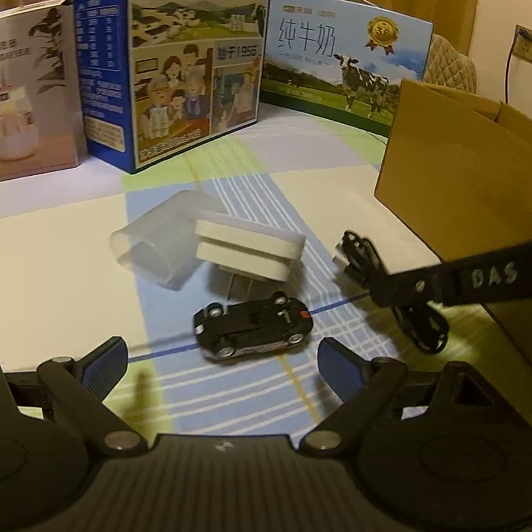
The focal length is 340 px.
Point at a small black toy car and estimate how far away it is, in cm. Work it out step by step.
Pixel: (274, 323)
Edges: (195, 335), (310, 315)
Span in the image = √((310 - 195)² + (335 - 315)²) = 117 px
Actual span ≈ 6.4 cm
Depth = focal length × actual span / span in the image = 340 × 6.4 / 117 = 18.6 cm
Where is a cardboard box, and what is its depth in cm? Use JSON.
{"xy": [8, 65], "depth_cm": 23.9}
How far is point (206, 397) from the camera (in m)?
0.17
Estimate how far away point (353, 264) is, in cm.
20.1
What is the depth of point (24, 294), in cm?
20.6
